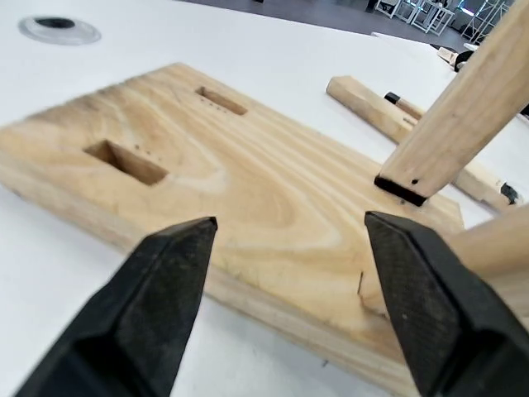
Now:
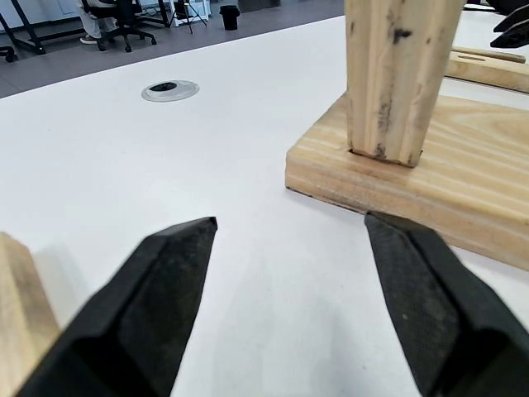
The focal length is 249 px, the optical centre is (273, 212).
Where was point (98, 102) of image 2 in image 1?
out of view
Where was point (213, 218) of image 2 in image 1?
on the gripper
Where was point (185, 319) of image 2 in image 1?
on the gripper
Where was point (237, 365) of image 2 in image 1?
out of view
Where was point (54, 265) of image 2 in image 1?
out of view
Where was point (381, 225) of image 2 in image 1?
on the gripper
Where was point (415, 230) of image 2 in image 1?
on the gripper
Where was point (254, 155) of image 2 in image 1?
hidden
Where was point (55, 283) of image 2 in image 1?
out of view
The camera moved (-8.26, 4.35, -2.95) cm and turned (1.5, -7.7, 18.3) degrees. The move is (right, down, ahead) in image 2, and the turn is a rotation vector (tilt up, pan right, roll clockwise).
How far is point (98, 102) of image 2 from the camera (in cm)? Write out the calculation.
Same point in image 1: out of view, so can't triangulate
Depth by eye ≈ 29.8 cm
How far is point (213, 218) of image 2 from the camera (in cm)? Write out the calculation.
Same point in image 1: it moves with the camera, so can't triangulate
Depth by eye ≈ 9.7 cm
